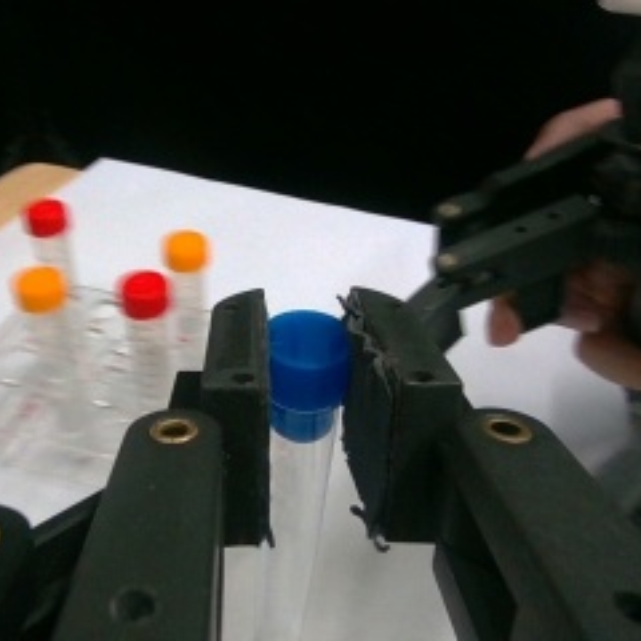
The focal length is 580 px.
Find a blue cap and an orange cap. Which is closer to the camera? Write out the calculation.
Blue cap: pixel (308, 332), depth ≈ 8.9 cm
Orange cap: pixel (41, 281), depth ≈ 24.0 cm
Depths: 8.9 < 24.0
Closer: blue cap
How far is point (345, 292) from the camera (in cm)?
45.1
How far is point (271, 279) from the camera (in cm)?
45.9
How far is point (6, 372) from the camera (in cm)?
27.0
